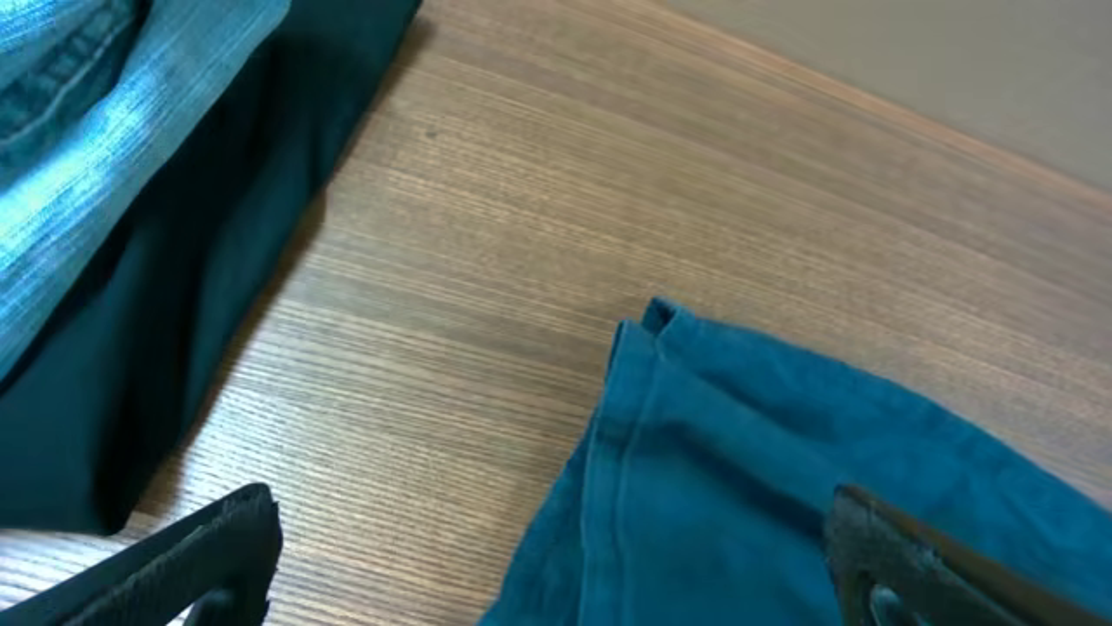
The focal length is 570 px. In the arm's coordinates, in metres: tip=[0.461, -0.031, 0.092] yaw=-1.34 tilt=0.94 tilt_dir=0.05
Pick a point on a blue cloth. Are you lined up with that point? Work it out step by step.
Blue cloth: pixel (673, 539)
Going straight down, the gripper lands at: (477, 552)
Gap right in the image: about 0.066 m
Gap up in the image: about 0.005 m
Image right, in the arm's axes = (cos(yaw), sin(yaw)) = (cos(-1.34), sin(-1.34)) = (0.229, -0.973)
Image up, in the arm's axes = (-sin(yaw), cos(yaw)) = (0.973, 0.229)
Move = gap right * image right + gap up * image up = 0.066 * (0.229, -0.973) + 0.005 * (0.973, 0.229) = (0.020, -0.063) m
New position = tip + move = (0.461, -0.031) + (0.020, -0.063) = (0.481, -0.094) m
Length of the move = sqrt(0.020^2 + (-0.063)^2) = 0.066 m
Lined up (within 0.02 m)? 0.066 >= 0.02, so no
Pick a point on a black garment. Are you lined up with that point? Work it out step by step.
Black garment: pixel (106, 385)
Going straight down, the gripper lands at: (477, 552)
Gap right in the image: about -0.106 m
Gap up in the image: about 0.037 m
Image right, in the arm's axes = (cos(yaw), sin(yaw)) = (cos(-1.34), sin(-1.34)) = (0.229, -0.973)
Image up, in the arm's axes = (-sin(yaw), cos(yaw)) = (0.973, 0.229)
Move = gap right * image right + gap up * image up = -0.106 * (0.229, -0.973) + 0.037 * (0.973, 0.229) = (0.012, 0.112) m
New position = tip + move = (0.461, -0.031) + (0.012, 0.112) = (0.473, 0.081) m
Length of the move = sqrt(0.012^2 + 0.112^2) = 0.113 m
Lined up (within 0.02 m)? 0.113 >= 0.02, so no
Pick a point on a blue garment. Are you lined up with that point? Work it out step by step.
Blue garment: pixel (63, 206)
Going straight down, the gripper lands at: (477, 552)
Gap right in the image: about -0.122 m
Gap up in the image: about 0.080 m
Image right, in the arm's axes = (cos(yaw), sin(yaw)) = (cos(-1.34), sin(-1.34)) = (0.229, -0.973)
Image up, in the arm's axes = (-sin(yaw), cos(yaw)) = (0.973, 0.229)
Move = gap right * image right + gap up * image up = -0.122 * (0.229, -0.973) + 0.080 * (0.973, 0.229) = (0.050, 0.137) m
New position = tip + move = (0.461, -0.031) + (0.050, 0.137) = (0.511, 0.106) m
Length of the move = sqrt(0.050^2 + 0.137^2) = 0.146 m
Lined up (within 0.02 m)? 0.146 >= 0.02, so no
